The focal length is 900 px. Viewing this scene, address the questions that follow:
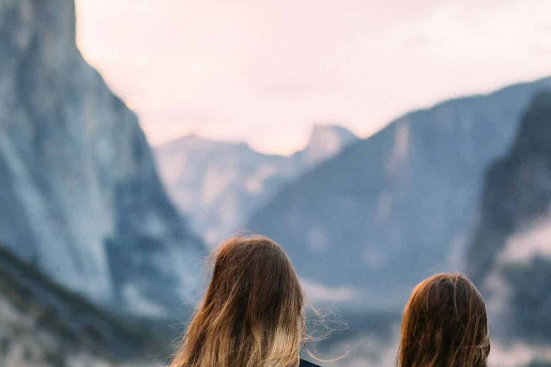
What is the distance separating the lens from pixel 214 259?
483 centimetres

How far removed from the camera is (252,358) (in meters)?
4.33

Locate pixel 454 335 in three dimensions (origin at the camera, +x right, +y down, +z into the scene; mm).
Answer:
(944, 803, 4644)

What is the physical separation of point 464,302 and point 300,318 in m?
0.89

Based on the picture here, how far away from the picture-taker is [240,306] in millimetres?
4511

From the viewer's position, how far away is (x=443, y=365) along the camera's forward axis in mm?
4667

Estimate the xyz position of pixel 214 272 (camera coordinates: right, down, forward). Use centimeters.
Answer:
(-31, 47, 473)

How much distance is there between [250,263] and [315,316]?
824mm

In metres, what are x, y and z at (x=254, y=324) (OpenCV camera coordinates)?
(-0.10, 0.70, 4.43)

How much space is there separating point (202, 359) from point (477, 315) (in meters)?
1.45

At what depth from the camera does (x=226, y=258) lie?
461cm

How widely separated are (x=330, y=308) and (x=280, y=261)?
53.4 inches

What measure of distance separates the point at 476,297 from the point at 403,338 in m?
0.50

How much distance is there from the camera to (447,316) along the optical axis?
468 centimetres

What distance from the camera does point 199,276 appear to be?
5.11 meters

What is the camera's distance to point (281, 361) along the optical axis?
4329 mm

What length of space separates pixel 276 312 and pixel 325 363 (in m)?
0.73

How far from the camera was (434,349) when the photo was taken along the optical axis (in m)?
4.69
